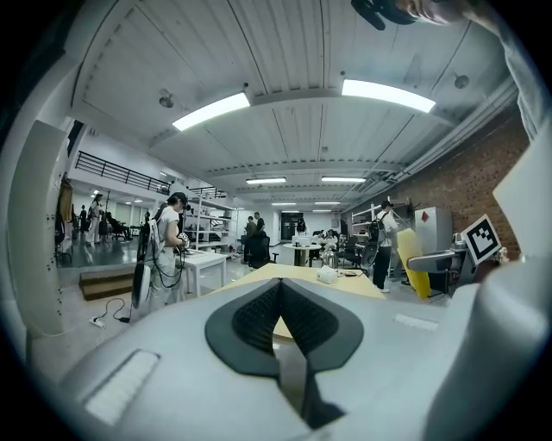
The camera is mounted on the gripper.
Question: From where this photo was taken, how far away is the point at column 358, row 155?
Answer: 254 centimeters

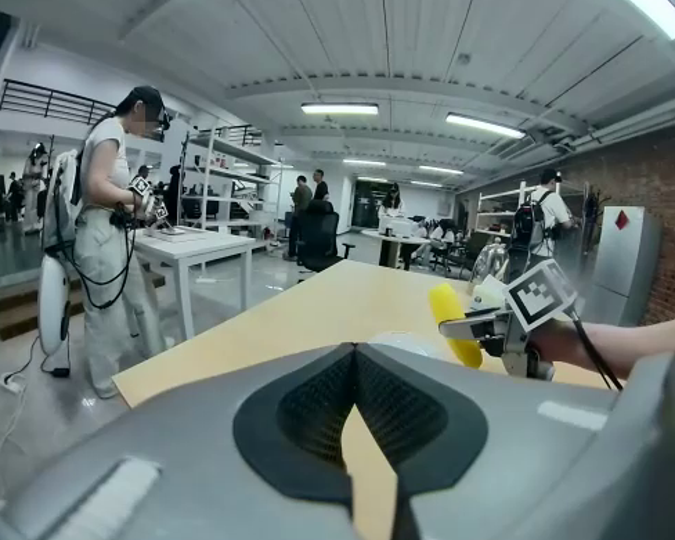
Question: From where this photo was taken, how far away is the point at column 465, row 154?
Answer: 385 centimeters

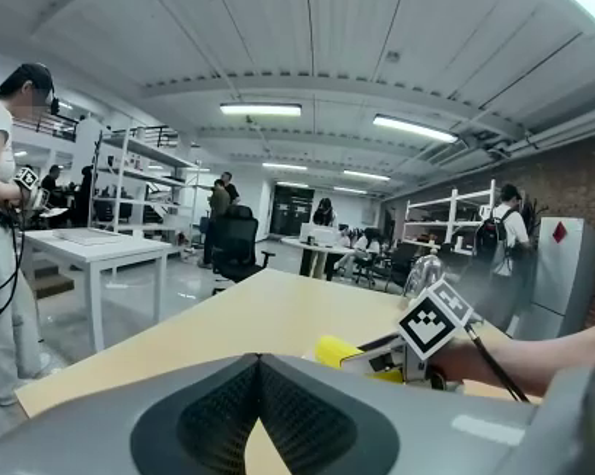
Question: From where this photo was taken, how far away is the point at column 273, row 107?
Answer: 273 centimeters

